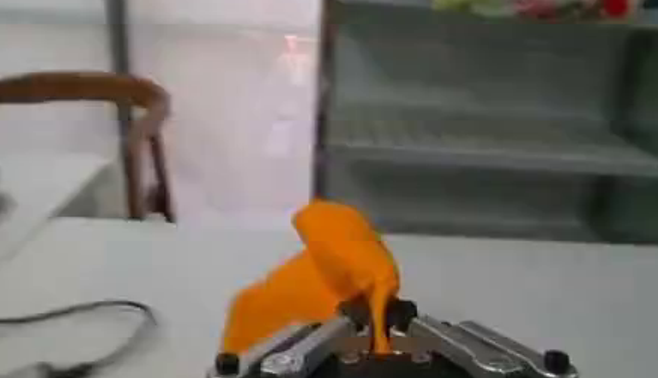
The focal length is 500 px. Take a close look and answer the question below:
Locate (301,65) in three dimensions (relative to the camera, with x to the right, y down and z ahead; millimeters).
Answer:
(-90, -418, 1687)

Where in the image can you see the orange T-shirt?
(315,280)

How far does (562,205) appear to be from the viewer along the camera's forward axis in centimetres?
163.4

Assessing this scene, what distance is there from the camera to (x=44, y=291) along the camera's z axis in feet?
1.708

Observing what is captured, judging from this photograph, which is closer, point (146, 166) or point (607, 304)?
point (607, 304)

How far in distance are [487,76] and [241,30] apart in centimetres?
81.1

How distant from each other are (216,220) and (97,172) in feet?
3.712

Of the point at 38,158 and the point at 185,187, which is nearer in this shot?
the point at 38,158

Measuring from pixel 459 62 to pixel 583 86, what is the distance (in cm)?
40.2

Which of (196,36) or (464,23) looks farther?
(196,36)

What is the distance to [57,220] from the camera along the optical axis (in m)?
0.659

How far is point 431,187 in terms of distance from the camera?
1607 mm

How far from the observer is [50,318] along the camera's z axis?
1.576ft

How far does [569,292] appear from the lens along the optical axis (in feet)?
1.865

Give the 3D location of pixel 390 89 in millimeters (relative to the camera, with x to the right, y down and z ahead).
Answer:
(190, -304, 1518)

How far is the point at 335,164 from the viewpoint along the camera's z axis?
1.589 metres

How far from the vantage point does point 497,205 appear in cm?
163.1

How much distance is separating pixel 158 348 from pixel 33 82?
138.2 cm
